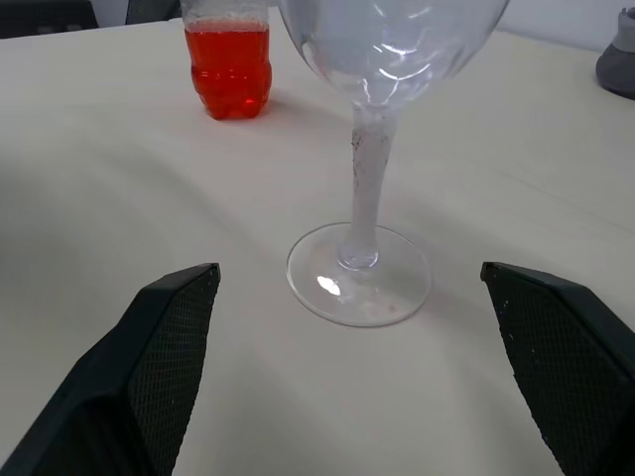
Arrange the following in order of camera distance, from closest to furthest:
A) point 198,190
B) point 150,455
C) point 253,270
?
point 150,455
point 253,270
point 198,190

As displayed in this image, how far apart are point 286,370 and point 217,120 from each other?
0.782 feet

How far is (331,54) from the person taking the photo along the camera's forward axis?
11.5 centimetres

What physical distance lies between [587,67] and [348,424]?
503 millimetres

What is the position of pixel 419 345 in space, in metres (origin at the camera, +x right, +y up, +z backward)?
(0.044, -0.044, -0.159)

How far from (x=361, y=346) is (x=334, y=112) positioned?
0.771 feet

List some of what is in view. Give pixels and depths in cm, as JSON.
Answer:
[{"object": "drink", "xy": [229, 81], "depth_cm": 30.3}]

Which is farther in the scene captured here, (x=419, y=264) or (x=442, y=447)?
(x=419, y=264)

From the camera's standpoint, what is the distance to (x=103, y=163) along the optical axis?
0.26 meters

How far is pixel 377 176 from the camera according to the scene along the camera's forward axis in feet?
0.48

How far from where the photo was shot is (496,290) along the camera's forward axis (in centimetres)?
9.5

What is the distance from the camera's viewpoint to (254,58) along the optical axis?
301 millimetres

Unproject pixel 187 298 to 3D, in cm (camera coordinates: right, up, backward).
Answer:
(-2.5, -1.2, -7.9)

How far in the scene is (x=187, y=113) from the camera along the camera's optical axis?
0.33 metres

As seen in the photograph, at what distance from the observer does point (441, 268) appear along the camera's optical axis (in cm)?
19.4

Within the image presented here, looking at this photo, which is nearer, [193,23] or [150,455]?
[150,455]

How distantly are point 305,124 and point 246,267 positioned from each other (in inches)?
6.71

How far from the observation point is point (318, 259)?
196 millimetres
